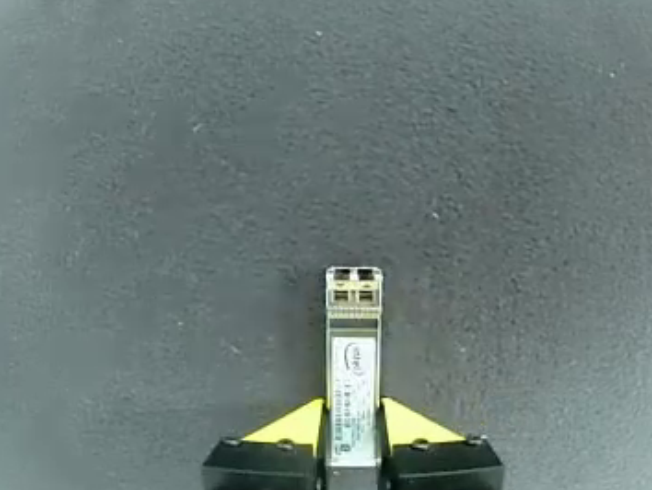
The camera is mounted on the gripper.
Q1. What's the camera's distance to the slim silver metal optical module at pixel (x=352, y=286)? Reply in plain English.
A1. Estimated at 10.2cm.

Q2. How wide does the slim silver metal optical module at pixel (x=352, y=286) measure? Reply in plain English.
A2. It's about 1.4cm across.

